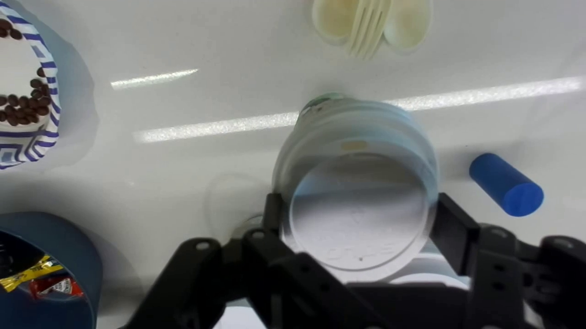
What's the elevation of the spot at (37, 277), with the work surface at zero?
1.6 centimeters
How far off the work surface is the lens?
28.7 centimeters
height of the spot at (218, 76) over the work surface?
0.0 centimeters
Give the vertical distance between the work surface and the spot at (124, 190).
0.0 centimeters
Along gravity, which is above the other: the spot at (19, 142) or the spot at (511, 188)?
the spot at (511, 188)
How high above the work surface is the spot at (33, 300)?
1.8 centimeters
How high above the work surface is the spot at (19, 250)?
2.3 centimeters
